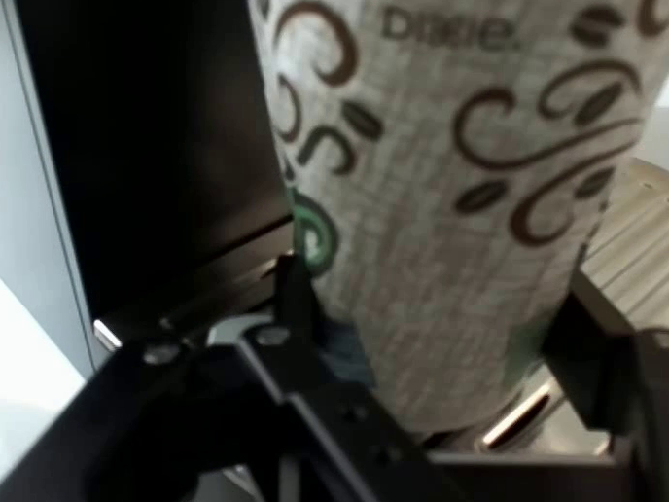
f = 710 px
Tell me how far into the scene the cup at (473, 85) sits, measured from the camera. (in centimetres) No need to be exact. 9 cm.
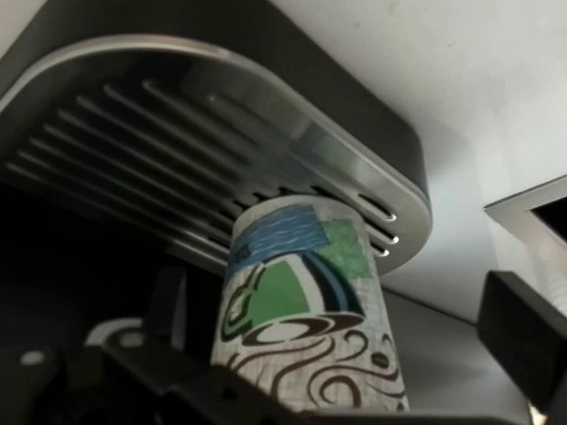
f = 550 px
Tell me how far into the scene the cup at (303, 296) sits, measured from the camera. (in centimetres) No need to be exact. 20 cm.
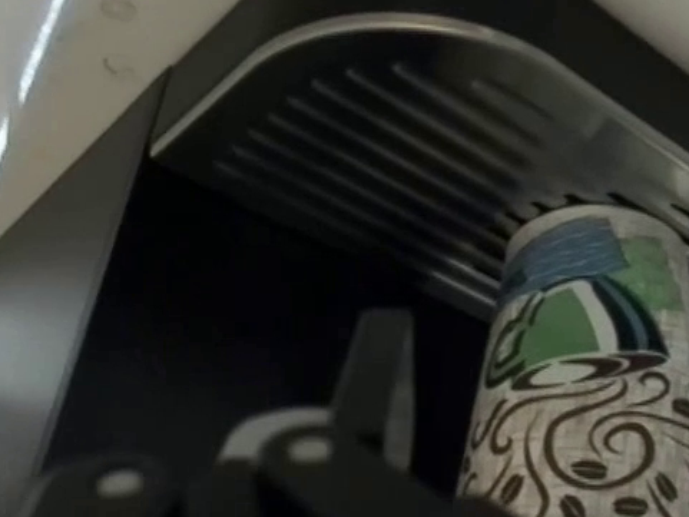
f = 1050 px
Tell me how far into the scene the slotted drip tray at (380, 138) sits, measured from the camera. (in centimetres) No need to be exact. 31 cm.
